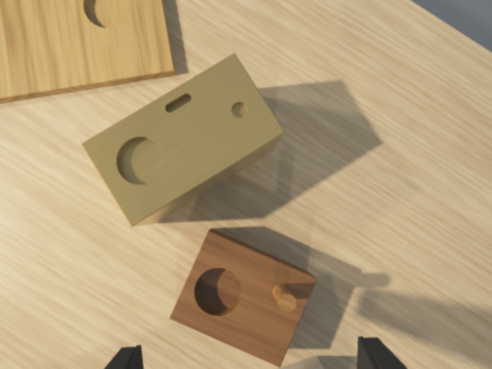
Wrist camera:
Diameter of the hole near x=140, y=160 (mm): 25 millimeters
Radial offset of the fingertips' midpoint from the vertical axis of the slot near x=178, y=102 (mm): 119 millimeters
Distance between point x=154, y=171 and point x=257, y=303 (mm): 97 millimeters
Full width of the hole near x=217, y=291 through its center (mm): 28 millimeters
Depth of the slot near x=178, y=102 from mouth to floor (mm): 6 millimeters
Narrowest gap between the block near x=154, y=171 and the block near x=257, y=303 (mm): 22 millimeters
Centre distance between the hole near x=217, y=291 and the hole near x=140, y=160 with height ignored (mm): 82 millimeters
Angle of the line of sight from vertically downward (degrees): 5°
